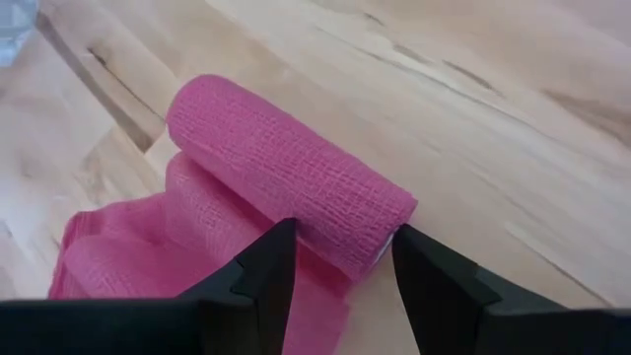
With the gripper as reference, the roll seen at (x=287, y=171) sits to the left.
Along where the gripper points, the separation between its tips and the roll seen at (x=287, y=171) is 0.7 cm.
